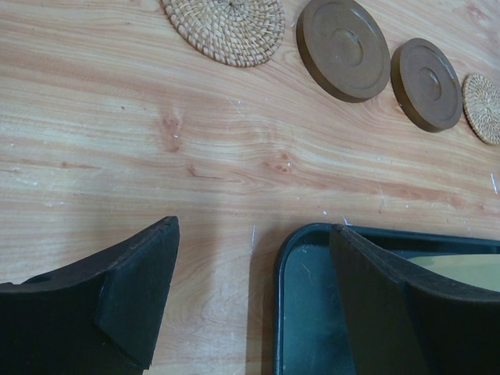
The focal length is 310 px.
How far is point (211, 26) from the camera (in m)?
0.23
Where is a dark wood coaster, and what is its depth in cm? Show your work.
Location: (426, 85)
Edge pixels: (405, 44), (447, 128)
Apparent size = √((447 − 405)² + (128 − 44)²) = 94 px
Physical size ≈ 10.4 cm
Distance = focal length × physical size ÷ apparent size = 310 × 10.4 ÷ 94 = 34.3 cm
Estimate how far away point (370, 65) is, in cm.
30.2
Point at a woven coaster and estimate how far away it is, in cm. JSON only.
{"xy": [238, 33], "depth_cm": 24.3}
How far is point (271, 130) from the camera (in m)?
0.25
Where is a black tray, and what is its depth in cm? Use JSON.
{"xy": [311, 340], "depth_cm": 22.8}
